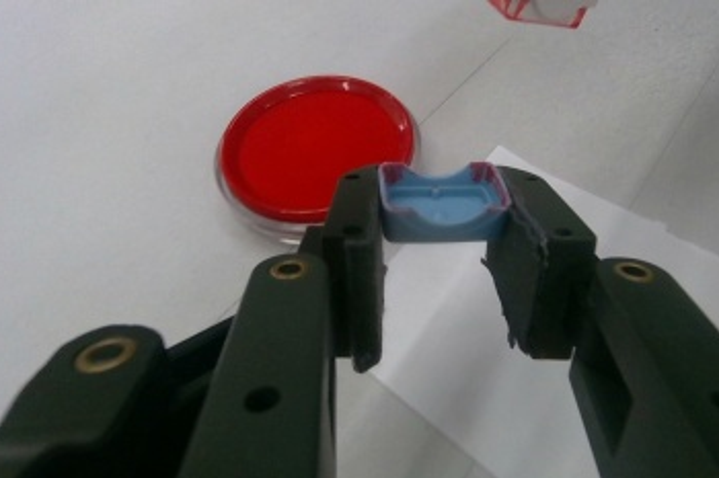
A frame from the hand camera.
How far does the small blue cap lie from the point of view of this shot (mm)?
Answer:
The camera is separated from the small blue cap by 84 mm.
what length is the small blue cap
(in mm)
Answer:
End to end, the small blue cap spans about 23 mm.
